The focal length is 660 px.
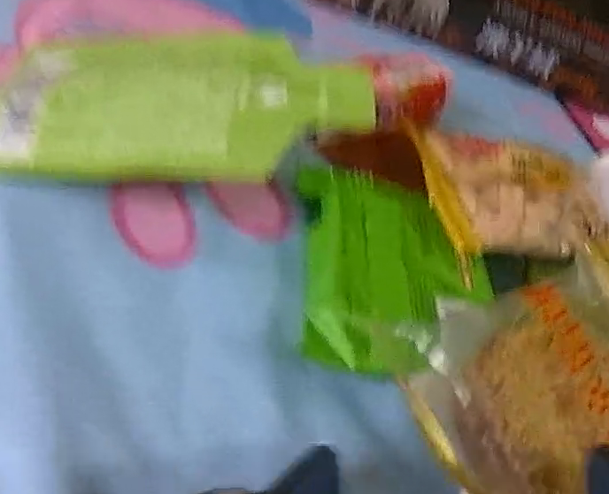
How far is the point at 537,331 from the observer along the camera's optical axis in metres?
0.162

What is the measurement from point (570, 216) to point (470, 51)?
0.163 m

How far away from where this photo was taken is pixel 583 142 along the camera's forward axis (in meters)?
0.337

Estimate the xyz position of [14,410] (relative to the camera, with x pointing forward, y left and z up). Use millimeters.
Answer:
(149, 74, -37)

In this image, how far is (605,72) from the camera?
35.0 centimetres

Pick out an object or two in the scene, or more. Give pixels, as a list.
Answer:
- clear snack bag (545, 406)

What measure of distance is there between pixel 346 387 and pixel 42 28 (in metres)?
0.194

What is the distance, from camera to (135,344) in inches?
6.80

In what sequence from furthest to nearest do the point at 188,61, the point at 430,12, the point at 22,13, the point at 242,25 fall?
the point at 430,12
the point at 242,25
the point at 22,13
the point at 188,61

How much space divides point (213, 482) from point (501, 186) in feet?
0.447

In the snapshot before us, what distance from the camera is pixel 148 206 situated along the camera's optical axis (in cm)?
20.6

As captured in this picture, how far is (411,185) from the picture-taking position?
0.227 meters

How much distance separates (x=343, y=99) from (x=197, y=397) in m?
0.101

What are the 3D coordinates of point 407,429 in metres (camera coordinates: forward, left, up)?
(0.179, -0.028, -0.051)

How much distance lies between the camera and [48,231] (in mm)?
188

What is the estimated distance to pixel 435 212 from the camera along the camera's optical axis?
219 mm

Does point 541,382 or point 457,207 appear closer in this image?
point 541,382

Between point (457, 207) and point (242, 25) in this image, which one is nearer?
point (457, 207)
